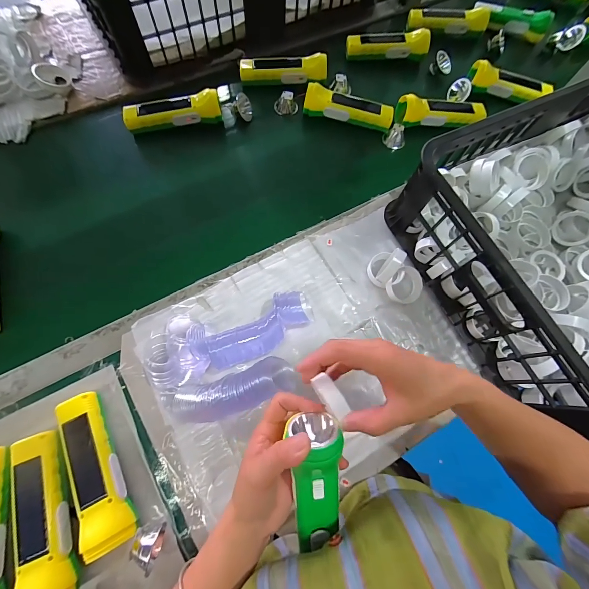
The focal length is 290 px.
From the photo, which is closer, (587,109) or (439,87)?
(587,109)

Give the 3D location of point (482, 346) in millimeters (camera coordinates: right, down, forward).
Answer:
(269, 75, 421)

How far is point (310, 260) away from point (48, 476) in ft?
1.330

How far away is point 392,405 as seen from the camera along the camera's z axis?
0.781 ft

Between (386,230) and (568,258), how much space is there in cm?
30.0

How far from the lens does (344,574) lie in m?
0.216

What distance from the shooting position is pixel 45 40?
23.41 inches

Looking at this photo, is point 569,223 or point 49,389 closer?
point 49,389

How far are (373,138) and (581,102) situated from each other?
322 mm

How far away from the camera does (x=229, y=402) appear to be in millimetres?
354

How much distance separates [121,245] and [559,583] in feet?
2.138

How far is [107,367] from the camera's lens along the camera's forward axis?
1.268ft

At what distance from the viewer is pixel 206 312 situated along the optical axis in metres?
0.414

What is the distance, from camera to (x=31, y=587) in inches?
10.95

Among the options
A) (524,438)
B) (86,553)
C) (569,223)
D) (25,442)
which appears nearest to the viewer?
(524,438)

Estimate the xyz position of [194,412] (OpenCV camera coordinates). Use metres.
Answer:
(-0.122, 0.144, 0.358)

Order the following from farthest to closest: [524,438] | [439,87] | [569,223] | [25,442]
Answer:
1. [439,87]
2. [569,223]
3. [25,442]
4. [524,438]

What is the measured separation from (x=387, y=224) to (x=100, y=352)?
1.506 ft

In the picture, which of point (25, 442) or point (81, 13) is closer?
point (25, 442)

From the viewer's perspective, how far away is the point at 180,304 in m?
0.418

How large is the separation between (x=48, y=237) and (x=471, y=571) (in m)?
0.651

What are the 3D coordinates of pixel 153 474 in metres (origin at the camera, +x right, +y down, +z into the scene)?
(-0.168, 0.214, 0.350)

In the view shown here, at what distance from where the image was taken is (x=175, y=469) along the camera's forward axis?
1.165ft
